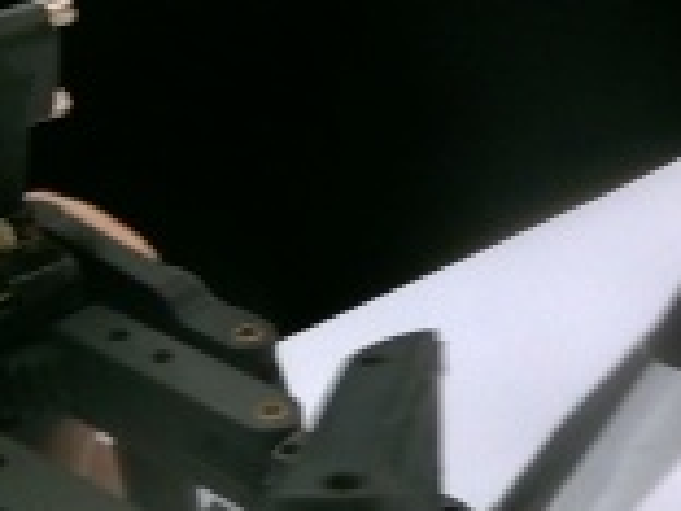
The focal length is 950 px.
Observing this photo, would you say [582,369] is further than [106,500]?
Yes

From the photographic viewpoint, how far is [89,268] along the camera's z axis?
0.597ft

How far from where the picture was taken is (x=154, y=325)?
17.6 cm

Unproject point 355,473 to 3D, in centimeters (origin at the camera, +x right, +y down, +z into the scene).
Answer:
(0.1, 1.7, 7.6)

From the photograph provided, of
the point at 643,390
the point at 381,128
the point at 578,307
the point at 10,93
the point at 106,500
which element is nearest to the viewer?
the point at 643,390

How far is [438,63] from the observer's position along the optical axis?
109.8 centimetres

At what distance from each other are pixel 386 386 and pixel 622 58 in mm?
1225

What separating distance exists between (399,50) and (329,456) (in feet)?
3.35

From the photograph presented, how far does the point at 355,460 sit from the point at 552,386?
1.038ft

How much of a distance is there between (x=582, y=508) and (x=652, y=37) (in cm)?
125.4

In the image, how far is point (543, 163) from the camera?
1.20 metres

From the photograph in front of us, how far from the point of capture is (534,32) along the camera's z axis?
1153 millimetres

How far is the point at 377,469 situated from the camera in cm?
7.6

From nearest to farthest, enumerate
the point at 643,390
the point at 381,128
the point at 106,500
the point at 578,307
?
the point at 643,390 < the point at 106,500 < the point at 578,307 < the point at 381,128

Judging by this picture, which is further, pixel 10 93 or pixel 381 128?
pixel 381 128

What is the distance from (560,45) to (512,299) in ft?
2.60

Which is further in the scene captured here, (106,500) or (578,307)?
(578,307)

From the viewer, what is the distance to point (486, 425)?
0.37m

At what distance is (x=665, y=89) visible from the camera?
127.5cm

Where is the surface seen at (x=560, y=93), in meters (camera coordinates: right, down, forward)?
(0.280, -0.205, 1.195)

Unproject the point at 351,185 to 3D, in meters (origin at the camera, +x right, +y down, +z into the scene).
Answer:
(0.016, -0.076, 1.074)

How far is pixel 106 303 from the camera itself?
182mm

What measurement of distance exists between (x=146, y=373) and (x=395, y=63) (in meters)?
0.94
